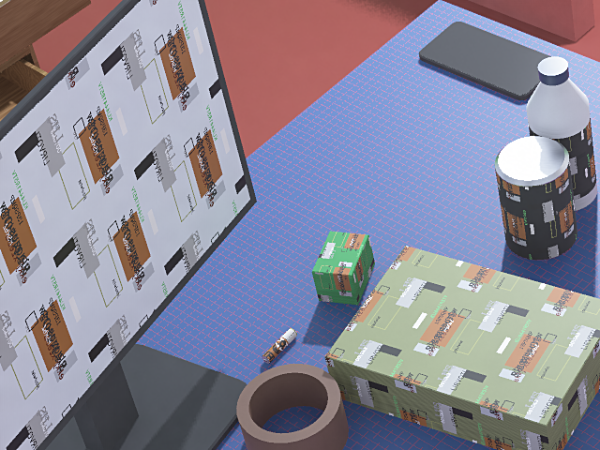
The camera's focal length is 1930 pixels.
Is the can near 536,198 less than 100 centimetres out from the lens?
No
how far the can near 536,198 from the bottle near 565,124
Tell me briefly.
The bottle near 565,124 lies at a distance from the can near 536,198 of about 9 centimetres.
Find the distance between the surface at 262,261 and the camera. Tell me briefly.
The distance from the camera to the surface at 262,261 is 204 centimetres.
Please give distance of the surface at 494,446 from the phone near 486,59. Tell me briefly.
The distance from the surface at 494,446 to the phone near 486,59 is 58 centimetres.
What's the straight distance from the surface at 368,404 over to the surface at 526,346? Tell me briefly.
Measured point to point, the surface at 368,404 and the surface at 526,346 are 17 centimetres apart.
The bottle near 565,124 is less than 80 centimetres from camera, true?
No
